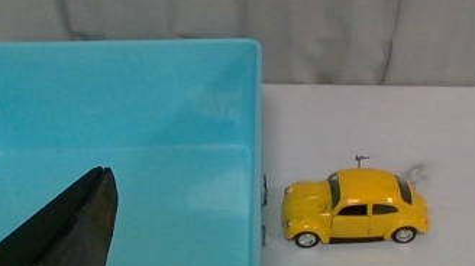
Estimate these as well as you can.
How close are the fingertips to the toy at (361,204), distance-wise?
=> About 0.31 m.
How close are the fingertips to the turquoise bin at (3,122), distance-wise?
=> About 0.45 m.
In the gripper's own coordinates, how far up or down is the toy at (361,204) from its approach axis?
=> Down: 0.22 m.
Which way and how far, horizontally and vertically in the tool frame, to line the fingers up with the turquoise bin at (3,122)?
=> Left: 0.24 m and down: 0.22 m.
